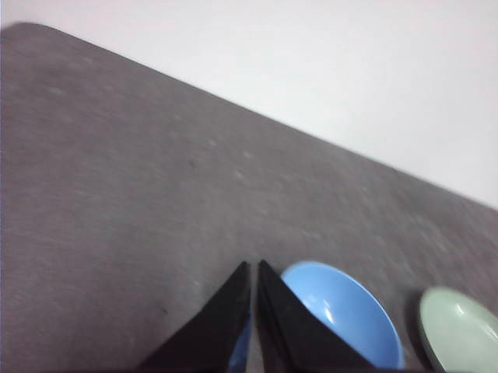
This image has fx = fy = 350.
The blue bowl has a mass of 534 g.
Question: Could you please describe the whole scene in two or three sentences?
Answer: A dark grey, slightly mottled surface fills most of the view, with a plain pale area beyond its far edge. A blue bowl sits at the lower right, partly behind the dark gripper fingers at the bottom. A pale green round dish is partly visible at the right edge.

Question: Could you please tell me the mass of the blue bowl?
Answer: The blue bowl has a mass of 534 g.

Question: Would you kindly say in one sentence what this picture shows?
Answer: The picture shows a dark gripper over a dark grey surface, with a blue bowl and a pale green round dish nearby.

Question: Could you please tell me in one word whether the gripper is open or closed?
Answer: Closed

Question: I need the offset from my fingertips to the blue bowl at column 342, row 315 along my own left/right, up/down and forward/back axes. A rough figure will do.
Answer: 0.09 m to the right, 0.19 m down and 0.21 m forward

